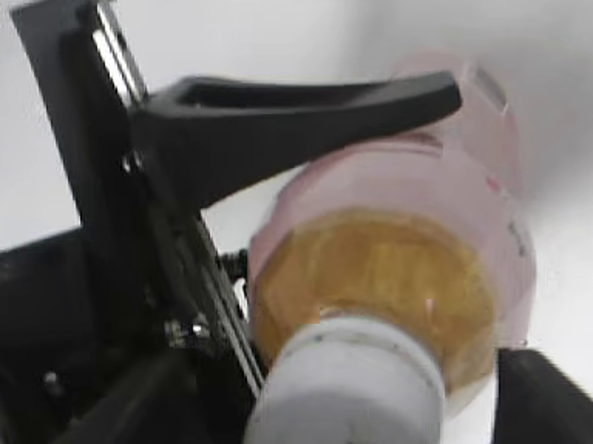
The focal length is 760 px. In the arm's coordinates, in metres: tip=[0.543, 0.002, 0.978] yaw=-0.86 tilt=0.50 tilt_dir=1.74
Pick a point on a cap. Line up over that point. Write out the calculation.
Cap: pixel (342, 430)
Spot straight below the gripper: (340, 405)
Gap right in the image ≈ 0.009 m
Gap up in the image ≈ 0.004 m
Image right, in the arm's axes = (cos(yaw), sin(yaw)) = (cos(-0.86), sin(-0.86)) = (0.652, -0.758)
Image up, in the arm's axes = (-sin(yaw), cos(yaw)) = (0.758, 0.652)
Move = gap right × image right + gap up × image up = 0.009 × (0.652, -0.758) + 0.004 × (0.758, 0.652) = (0.009, -0.004) m
New position = tip + move = (0.543, 0.002) + (0.009, -0.004) = (0.552, -0.002) m
Length of the move = √(0.009² + (-0.004)²) = 0.010 m
Lined up before moving (within 0.02 m)? 0.010 < 0.02, so yes
